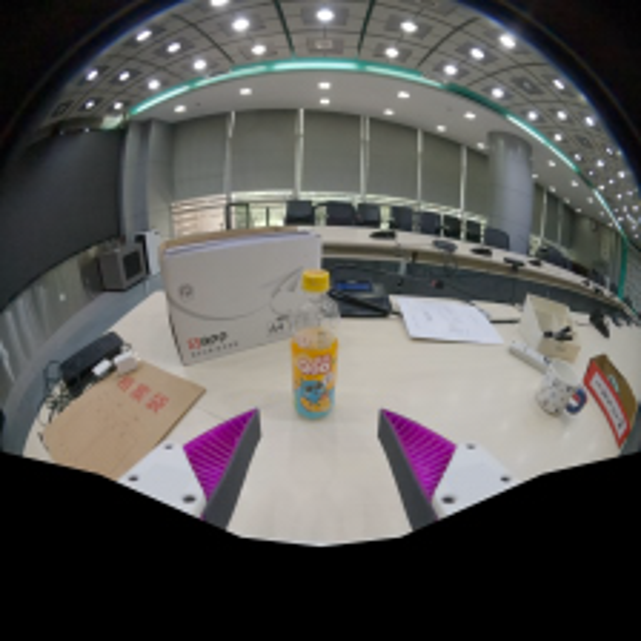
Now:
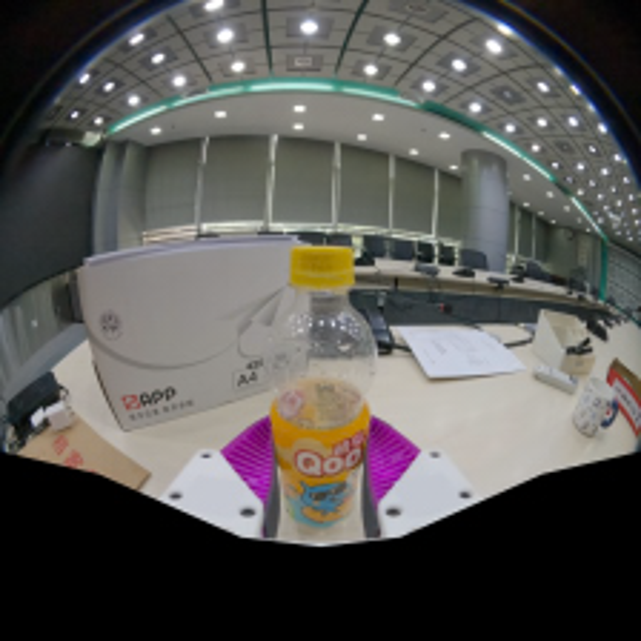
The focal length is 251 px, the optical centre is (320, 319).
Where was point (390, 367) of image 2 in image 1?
[383, 326]
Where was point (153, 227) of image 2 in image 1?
[182, 198]
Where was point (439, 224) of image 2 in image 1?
[467, 199]
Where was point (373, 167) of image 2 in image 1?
[401, 141]
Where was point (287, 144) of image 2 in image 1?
[314, 118]
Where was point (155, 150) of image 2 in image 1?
[181, 126]
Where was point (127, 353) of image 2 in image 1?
[196, 310]
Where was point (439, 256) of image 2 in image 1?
[465, 230]
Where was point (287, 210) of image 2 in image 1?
[317, 180]
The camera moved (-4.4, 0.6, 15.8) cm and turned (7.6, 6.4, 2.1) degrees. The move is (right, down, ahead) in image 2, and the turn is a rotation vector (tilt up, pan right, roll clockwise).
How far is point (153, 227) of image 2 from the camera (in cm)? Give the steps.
Match in image 1: (182, 198)
Lens distortion: too large to triangulate
Estimated depth ~ 388.2 cm
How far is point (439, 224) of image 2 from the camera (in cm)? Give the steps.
Match in image 1: (467, 199)
Lens distortion: too large to triangulate
Estimated depth ~ 570.4 cm
